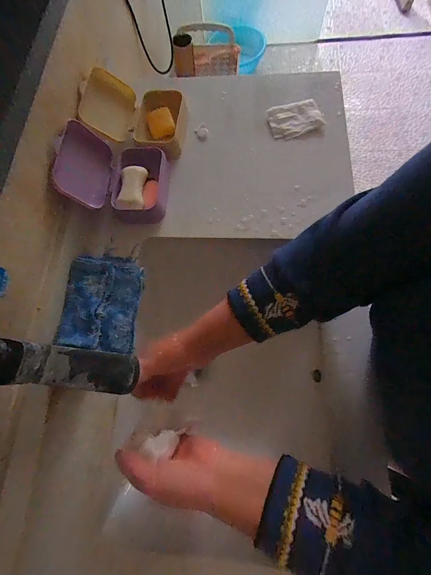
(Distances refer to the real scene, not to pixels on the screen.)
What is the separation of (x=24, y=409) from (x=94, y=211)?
0.300 meters

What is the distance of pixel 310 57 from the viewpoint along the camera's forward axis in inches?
64.68

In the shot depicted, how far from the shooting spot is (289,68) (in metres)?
1.624

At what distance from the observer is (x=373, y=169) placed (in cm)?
142.3

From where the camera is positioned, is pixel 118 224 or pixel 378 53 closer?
pixel 118 224

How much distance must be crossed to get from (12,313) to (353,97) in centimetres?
207.5

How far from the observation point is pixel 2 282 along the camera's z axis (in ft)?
1.044

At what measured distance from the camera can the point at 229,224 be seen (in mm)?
446

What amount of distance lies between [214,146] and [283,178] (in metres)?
0.146

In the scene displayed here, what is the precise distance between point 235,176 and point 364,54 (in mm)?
2069

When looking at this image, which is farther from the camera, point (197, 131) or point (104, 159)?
point (197, 131)

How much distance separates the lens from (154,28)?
826 millimetres

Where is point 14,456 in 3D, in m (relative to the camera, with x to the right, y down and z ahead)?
(-0.253, 0.212, 0.329)

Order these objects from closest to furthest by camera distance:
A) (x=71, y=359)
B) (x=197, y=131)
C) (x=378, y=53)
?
(x=71, y=359), (x=197, y=131), (x=378, y=53)

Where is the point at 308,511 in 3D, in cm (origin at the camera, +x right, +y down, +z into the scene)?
(8.1, 19.4, 22.8)

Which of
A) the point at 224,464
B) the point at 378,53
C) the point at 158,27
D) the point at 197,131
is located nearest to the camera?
the point at 224,464

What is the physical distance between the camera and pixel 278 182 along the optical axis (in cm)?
46.2

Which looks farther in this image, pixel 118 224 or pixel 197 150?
pixel 197 150

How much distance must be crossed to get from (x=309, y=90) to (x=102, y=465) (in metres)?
0.762

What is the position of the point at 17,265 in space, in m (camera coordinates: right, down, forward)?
(-0.289, -0.032, 0.382)

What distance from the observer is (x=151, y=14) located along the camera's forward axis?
788mm

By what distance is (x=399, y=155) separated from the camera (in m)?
1.441

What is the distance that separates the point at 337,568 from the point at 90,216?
0.513 m
